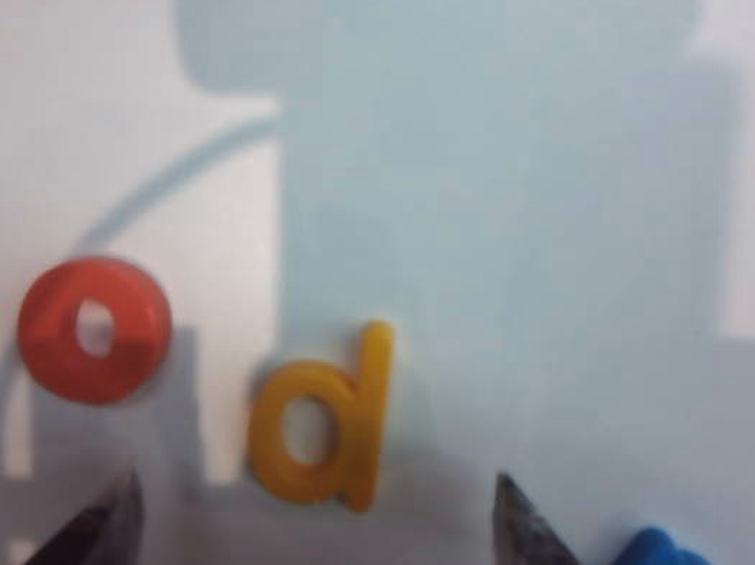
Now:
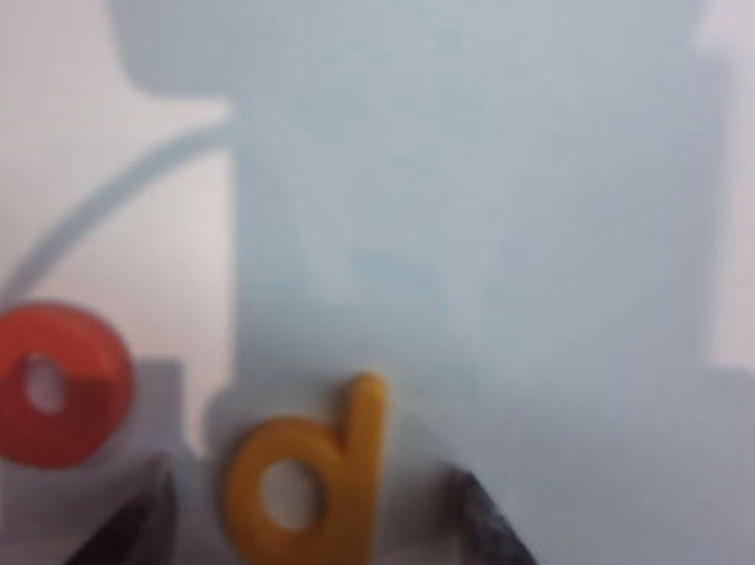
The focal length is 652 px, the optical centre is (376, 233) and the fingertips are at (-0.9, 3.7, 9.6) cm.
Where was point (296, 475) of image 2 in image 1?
[313, 409]
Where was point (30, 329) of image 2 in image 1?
[87, 278]
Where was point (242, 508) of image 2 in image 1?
[264, 441]
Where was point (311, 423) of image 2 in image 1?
[327, 365]
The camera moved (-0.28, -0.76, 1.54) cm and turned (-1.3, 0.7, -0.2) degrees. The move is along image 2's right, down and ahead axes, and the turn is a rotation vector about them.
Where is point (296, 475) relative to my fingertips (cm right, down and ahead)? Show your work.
Same point in image 1: (313, 409)
Lens distortion: small
Without the rotation = (313, 409) rotated by (1.3, -0.7, 0.2) degrees = (305, 393)
Disparity in y = 393 - 475 = -82 px
Pixels from centre = 393 - 233 = 160 px
Depth = (focal length * move down - pixels from centre * move ahead) / disparity = (652 * (-0.76) - 160 * 1.54) / (-82) = (-495.52 - 246.4) / (-82) = -741.92 / (-82) = 9.0 cm
Right of the camera = (x - centre x) * depth / focal length = (296 - 376) * 9.0 / 652 = -1.1 cm
Down from the camera = (y - centre y) * depth / focal length = (475 - 233) * 9.0 / 652 = 3.3 cm
From the fingertips = (right, down, depth) - fingertips = (-1.1, 3.3, 9.0) - (-0.9, 3.7, 9.6) = (-0.2, -0.4, -0.6) cm
Would the fingertips close on that exact spot? yes
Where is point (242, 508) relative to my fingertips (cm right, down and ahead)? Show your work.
Same point in image 1: (264, 441)
Lens distortion: small
Without the rotation = (264, 441) rotated by (1.3, -0.7, 0.2) degrees = (256, 425)
Disparity in y = 425 - 508 = -83 px
Pixels from centre = 425 - 233 = 192 px
Depth = (focal length * move down - pixels from centre * move ahead) / disparity = (652 * (-0.76) - 192 * 1.54) / (-83) = (-495.52 - 295.68) / (-83) = -791.2 / (-83) = 9.5 cm
Right of the camera = (x - centre x) * depth / focal length = (242 - 376) * 9.5 / 652 = -2.0 cm
Down from the camera = (y - centre y) * depth / focal length = (508 - 233) * 9.5 / 652 = 4.0 cm
From the fingertips = (right, down, depth) - fingertips = (-2.0, 4.0, 9.5) - (-0.9, 3.7, 9.6) = (-1.1, 0.3, -0.1) cm
Would the fingertips close on that exact spot? yes
